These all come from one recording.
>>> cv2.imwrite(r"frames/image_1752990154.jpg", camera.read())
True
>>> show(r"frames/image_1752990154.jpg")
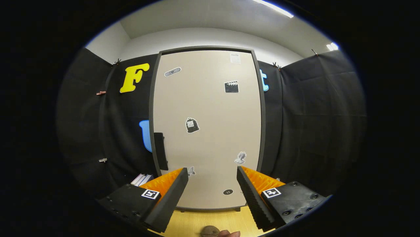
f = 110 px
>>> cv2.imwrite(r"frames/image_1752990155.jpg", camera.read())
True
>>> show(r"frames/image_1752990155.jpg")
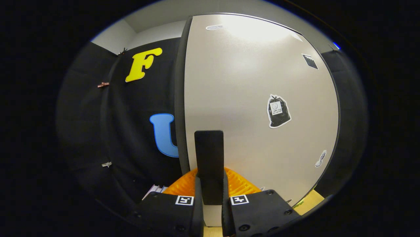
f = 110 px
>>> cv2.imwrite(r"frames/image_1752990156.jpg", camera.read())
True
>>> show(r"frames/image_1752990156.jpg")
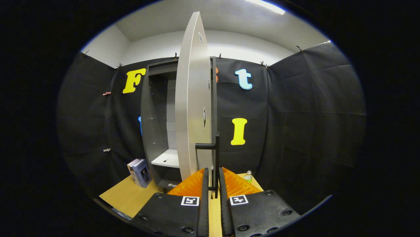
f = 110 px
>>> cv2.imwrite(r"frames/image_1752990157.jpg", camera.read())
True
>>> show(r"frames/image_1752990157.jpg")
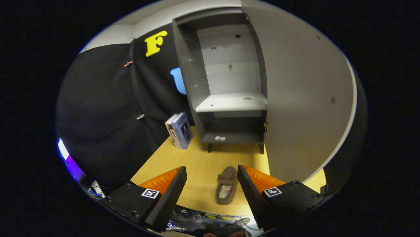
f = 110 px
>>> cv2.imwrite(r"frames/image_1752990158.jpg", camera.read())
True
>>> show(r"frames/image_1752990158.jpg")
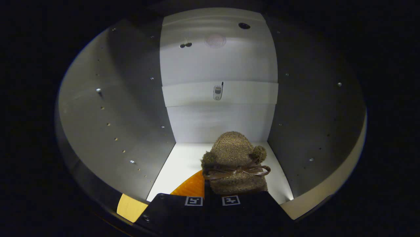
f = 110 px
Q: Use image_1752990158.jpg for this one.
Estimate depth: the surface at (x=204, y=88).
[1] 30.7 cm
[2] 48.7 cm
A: [1] 30.7 cm
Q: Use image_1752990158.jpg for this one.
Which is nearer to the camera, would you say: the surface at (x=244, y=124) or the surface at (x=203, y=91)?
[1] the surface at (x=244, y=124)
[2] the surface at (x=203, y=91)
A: [2] the surface at (x=203, y=91)
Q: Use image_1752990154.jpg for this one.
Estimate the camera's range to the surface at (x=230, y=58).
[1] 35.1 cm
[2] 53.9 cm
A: [1] 35.1 cm
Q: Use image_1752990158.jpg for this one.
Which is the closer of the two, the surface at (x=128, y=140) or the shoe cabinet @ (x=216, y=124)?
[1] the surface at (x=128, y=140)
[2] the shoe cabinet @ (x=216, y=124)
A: [1] the surface at (x=128, y=140)
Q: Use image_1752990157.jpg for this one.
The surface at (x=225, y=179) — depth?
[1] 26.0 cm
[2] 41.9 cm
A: [2] 41.9 cm
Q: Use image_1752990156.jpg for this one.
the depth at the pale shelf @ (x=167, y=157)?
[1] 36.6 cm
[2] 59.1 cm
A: [2] 59.1 cm
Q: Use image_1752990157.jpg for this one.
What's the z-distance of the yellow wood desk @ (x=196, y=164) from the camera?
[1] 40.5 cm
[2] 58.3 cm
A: [2] 58.3 cm
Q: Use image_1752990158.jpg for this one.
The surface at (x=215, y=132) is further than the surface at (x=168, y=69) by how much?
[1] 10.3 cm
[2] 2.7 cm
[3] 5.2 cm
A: [1] 10.3 cm
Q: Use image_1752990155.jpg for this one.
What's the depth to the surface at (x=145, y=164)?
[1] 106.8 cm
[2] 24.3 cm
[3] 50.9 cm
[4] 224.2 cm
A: [3] 50.9 cm
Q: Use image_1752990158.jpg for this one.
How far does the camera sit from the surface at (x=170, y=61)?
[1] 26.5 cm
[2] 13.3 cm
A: [1] 26.5 cm
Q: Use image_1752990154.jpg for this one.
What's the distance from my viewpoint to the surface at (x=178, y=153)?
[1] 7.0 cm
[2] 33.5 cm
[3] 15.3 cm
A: [2] 33.5 cm
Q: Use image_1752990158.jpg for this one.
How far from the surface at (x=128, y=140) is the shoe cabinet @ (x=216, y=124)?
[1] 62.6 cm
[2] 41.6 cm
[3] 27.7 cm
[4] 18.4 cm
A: [3] 27.7 cm
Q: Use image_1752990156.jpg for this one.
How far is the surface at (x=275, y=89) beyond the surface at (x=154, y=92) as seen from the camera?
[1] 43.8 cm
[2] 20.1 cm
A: [1] 43.8 cm
